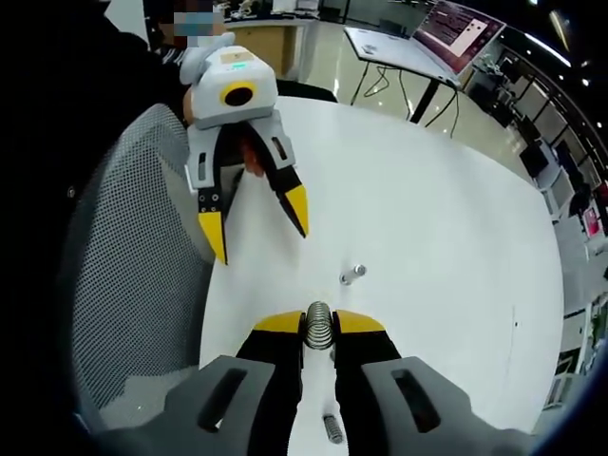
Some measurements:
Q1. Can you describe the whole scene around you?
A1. My gripper is holding a coiled metal spring above a white tabletop that has a few small metal pieces on it. Another gripper with open yellow-tipped fingers is at the upper left, next to a grey mesh surface. Behind the table is a bright room with a shiny floor, desks and a screen.

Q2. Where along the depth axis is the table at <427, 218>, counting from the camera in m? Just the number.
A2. 0.297

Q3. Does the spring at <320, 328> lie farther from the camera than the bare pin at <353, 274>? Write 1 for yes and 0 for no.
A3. 0

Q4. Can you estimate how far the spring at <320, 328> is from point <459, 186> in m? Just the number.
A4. 0.424

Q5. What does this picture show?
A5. A gripper with yellow fingertips holds a small metal spring over a white table, with a second gripper nearby.

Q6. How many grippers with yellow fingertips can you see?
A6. Two grippers

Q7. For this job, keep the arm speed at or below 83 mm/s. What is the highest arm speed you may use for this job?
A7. 83 mm/s

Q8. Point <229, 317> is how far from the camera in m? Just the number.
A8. 0.209

